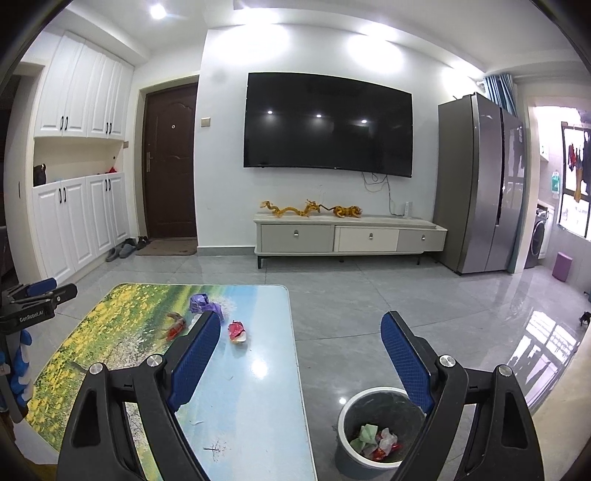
Along the camera's viewing axis, the bin at pixel 347,418 is 0.45 metres out.
Measured point to point, the bin at pixel 347,418 and pixel 355,148 are 1.93 metres apart.
The estimated depth of pixel 344,271 from the camera is 1.85 metres.
The range from the camera to pixel 366,66 is 1.58 metres.
The extra depth of pixel 355,148 over pixel 137,318 is 1.37 metres.
The depth at pixel 172,207 is 2.46 metres.
The distance from the camera to pixel 338,195 is 1.99 metres.
The real-world distance between pixel 137,318 and pixel 375,97 is approximately 2.26 metres.
